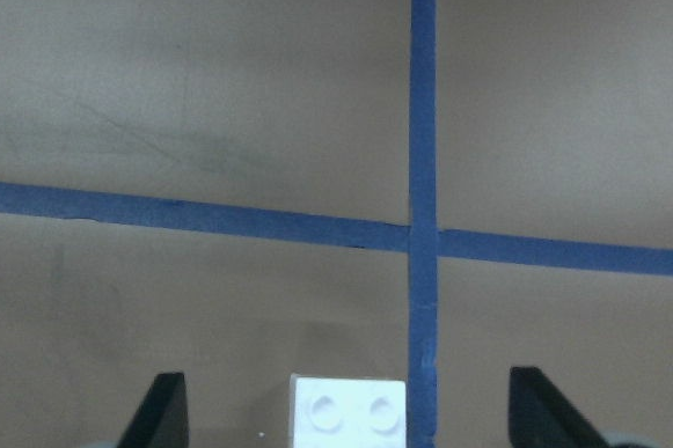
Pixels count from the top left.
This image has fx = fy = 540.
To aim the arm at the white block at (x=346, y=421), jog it 0.0 cm to the right and 0.6 cm down.
